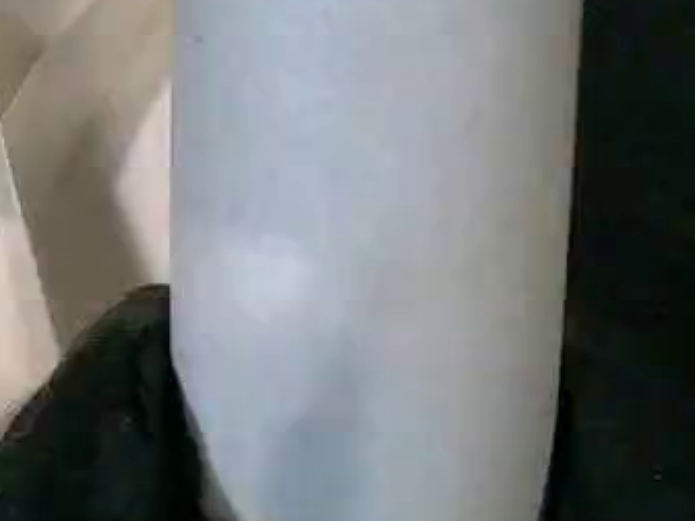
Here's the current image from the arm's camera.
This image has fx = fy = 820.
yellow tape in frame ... no
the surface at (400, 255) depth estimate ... 7.1 cm
